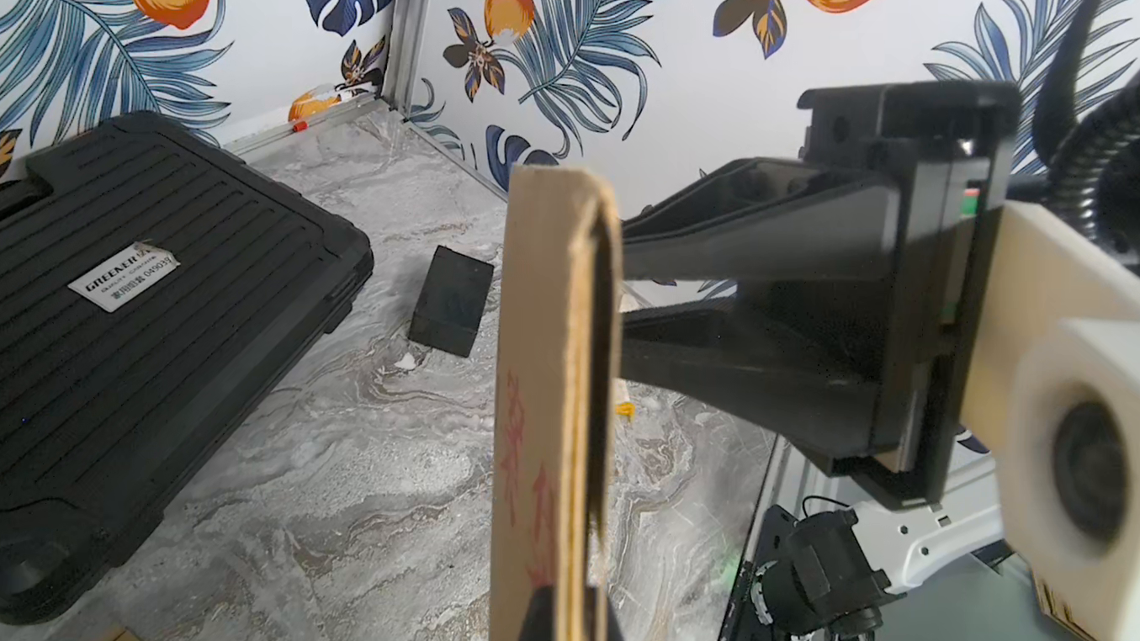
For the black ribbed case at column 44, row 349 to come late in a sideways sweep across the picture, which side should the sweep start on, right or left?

right

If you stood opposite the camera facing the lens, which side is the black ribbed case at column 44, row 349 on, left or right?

right

